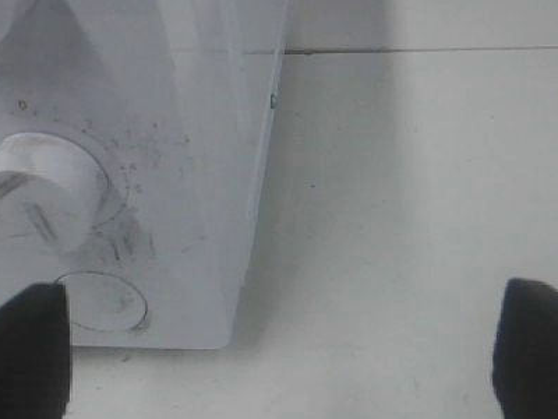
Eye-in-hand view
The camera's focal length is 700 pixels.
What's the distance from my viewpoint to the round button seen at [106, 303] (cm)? About 27.4cm.
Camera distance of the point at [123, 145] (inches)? About 8.6in.
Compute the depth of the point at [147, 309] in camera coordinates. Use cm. About 27.5cm.
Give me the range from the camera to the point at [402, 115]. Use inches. About 16.6in.
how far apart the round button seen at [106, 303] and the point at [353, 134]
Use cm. About 19.4cm.
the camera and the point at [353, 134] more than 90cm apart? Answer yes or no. No.
